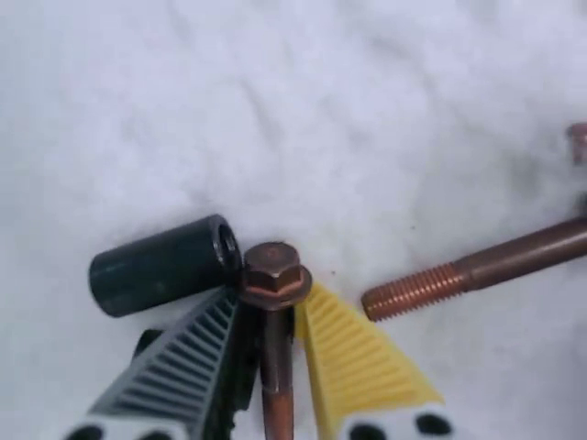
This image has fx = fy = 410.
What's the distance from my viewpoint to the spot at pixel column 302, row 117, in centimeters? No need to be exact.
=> 10 cm
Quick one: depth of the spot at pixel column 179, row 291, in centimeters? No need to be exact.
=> 11 cm
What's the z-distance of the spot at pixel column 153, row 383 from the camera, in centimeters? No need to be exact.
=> 9 cm
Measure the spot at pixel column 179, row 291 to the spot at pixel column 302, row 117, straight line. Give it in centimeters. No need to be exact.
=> 6 cm
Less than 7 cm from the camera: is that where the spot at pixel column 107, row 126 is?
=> No
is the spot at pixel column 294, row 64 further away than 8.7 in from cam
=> No
